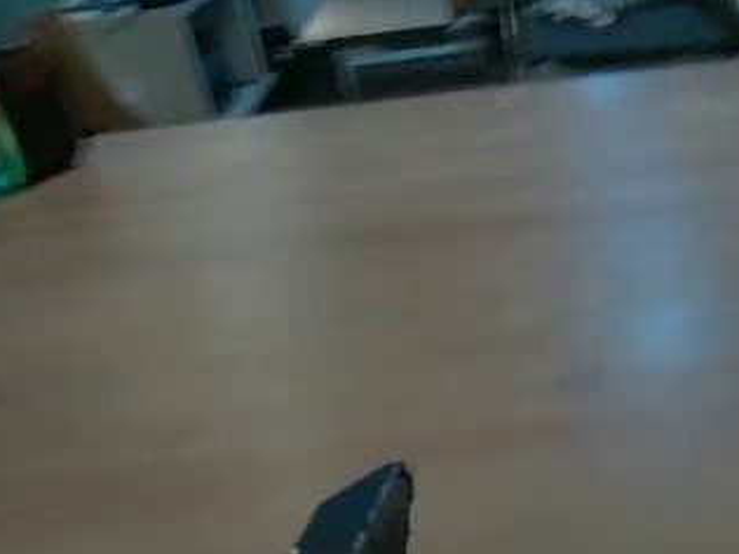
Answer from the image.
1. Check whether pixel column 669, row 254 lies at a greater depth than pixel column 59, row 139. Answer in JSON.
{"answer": false}
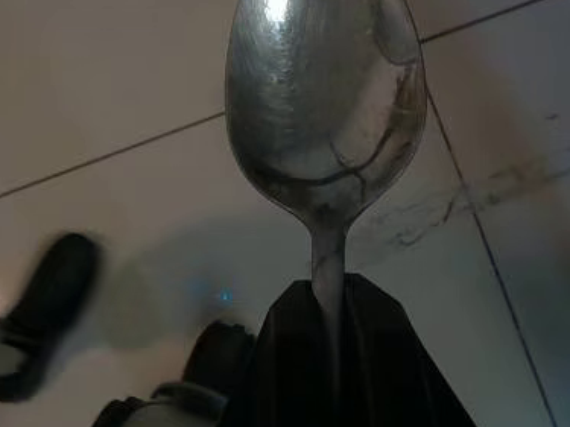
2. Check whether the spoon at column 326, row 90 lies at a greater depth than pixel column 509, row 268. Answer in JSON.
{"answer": false}
